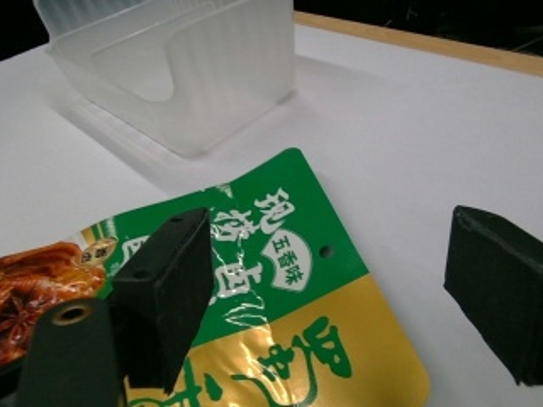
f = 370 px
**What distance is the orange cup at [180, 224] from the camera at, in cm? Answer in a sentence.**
I can't see the orange cup here.

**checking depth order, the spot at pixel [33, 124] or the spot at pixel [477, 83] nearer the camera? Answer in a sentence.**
Of the spot at pixel [33, 124] and the spot at pixel [477, 83], the lower depth value goes to the spot at pixel [477, 83].

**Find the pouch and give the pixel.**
[279, 280]

